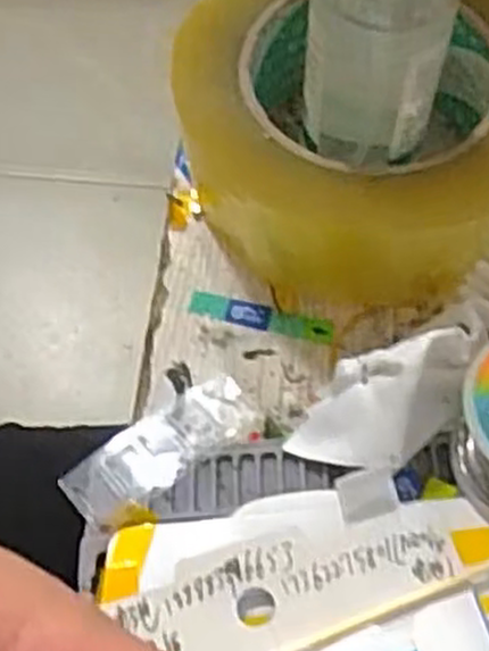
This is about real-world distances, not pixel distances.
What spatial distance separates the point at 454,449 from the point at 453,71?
131mm

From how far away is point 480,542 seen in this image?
23.9cm

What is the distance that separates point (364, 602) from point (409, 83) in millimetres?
141

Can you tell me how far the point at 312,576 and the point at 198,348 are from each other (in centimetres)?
8.6

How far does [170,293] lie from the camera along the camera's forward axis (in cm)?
29.1

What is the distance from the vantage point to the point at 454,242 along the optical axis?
27.3 cm

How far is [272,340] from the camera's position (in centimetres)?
28.4

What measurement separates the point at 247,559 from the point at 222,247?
11.3 centimetres

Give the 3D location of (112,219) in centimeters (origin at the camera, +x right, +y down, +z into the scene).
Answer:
(-17.9, -14.4, 121.4)

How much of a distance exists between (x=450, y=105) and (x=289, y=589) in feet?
0.60

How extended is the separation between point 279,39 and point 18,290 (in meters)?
1.00

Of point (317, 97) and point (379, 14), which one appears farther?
point (317, 97)

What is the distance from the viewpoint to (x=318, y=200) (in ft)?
0.89

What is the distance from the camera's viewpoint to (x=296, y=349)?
283 mm

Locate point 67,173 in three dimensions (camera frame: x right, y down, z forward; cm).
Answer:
(-23.7, -20.6, 120.7)

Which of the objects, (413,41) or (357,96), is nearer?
(413,41)

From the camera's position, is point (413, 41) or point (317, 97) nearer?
point (413, 41)

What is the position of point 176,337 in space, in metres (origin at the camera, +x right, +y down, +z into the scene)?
(-0.021, 0.004, 0.285)

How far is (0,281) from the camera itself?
1247 mm

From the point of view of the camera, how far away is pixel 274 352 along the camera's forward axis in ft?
0.93

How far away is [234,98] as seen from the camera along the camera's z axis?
10.69 inches
